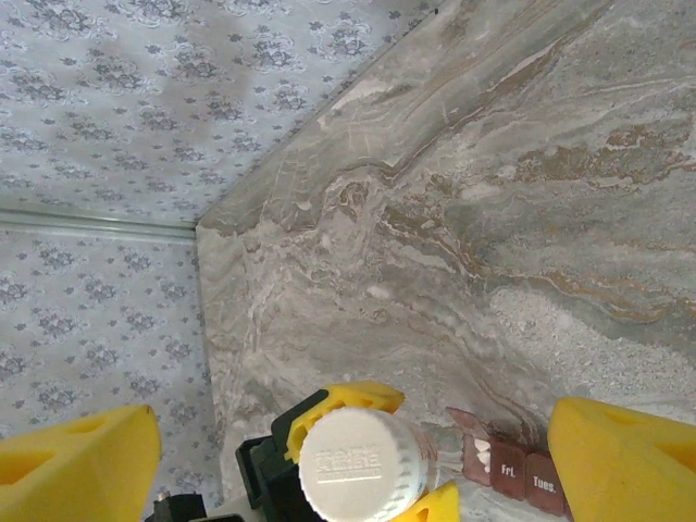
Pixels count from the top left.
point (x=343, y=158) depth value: 0.533 meters
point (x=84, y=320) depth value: 0.712 meters
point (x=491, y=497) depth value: 0.370 meters
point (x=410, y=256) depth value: 0.448 meters
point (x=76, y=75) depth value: 0.462 meters
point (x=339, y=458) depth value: 0.156 meters
